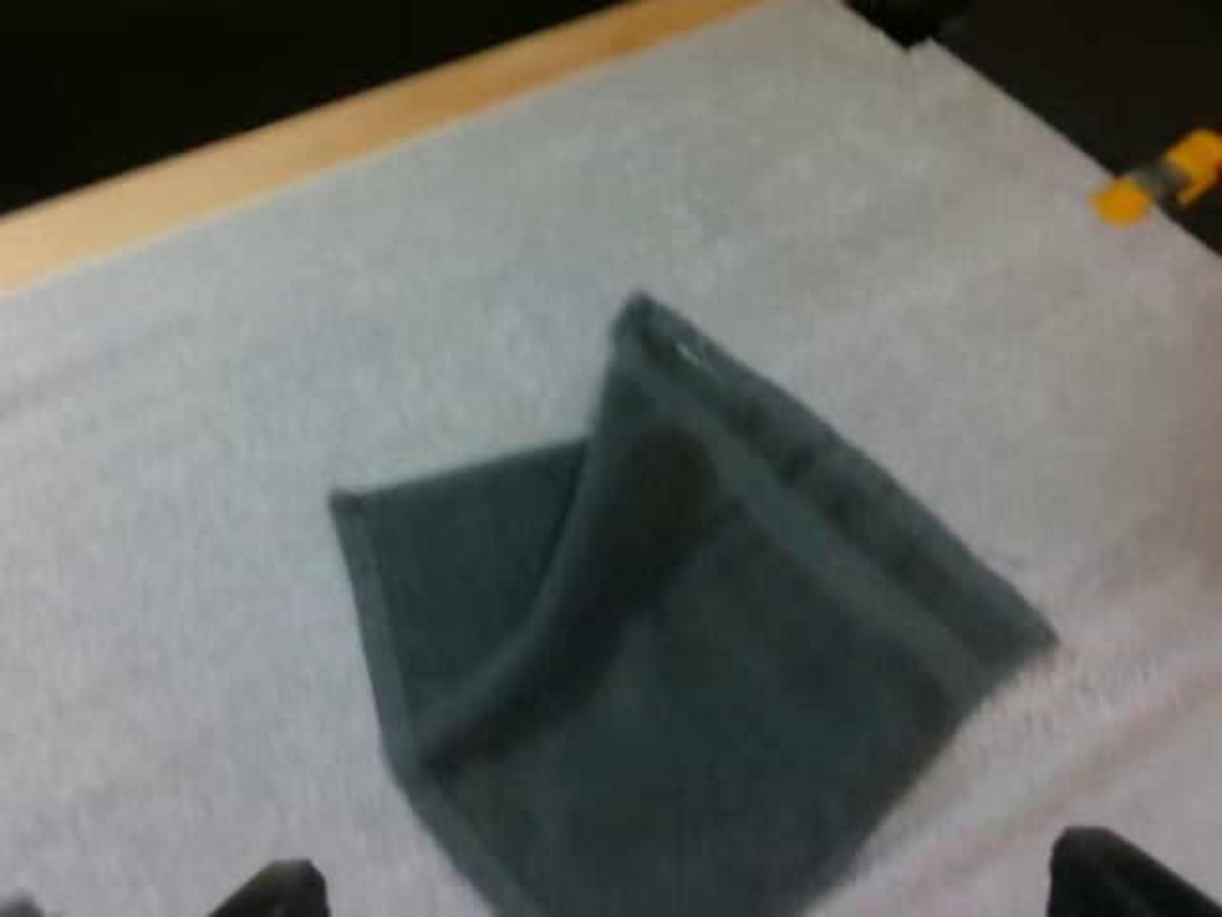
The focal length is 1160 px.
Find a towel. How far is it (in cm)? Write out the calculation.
Pixel: (688, 633)
Endpoints: (437, 840), (828, 429)
Size in pixels = √((828 − 437)² + (840 − 429)²) = 567 px
Actual size ≈ 24.8 cm
Depth = focal length × actual size / size in pixels = 1160 × 24.8 / 567 = 50.7 cm
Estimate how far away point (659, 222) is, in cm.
59.0
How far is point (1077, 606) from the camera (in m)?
0.511
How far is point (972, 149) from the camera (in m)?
0.657
